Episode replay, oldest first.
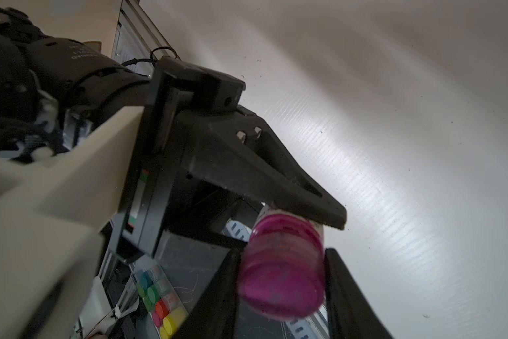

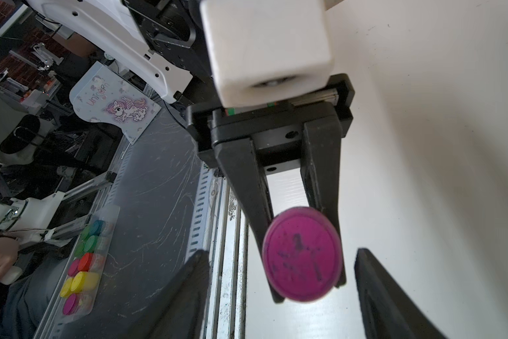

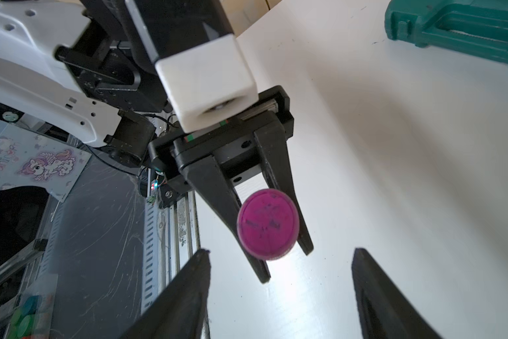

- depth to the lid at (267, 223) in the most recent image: 12.3 cm.
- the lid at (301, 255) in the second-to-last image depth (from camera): 9.2 cm.
